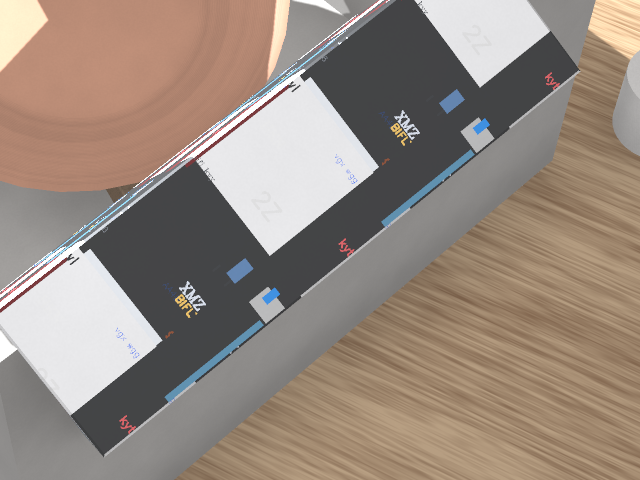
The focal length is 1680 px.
The camera is separated from the spot at (133, 441) by 61.5 cm.
Looking through the camera, the spot at (255, 201) is about 52.1 cm away.
The vector from the spot at (31, 252) to the spot at (255, 201) has a length of 22.9 cm.
From the viewpoint, the spot at (31, 252) is farther than the spot at (413, 148) by approximately 19.2 cm.
When the spot at (313, 34) and the spot at (590, 4) are compared by distance to the camera, the closer is the spot at (590, 4).
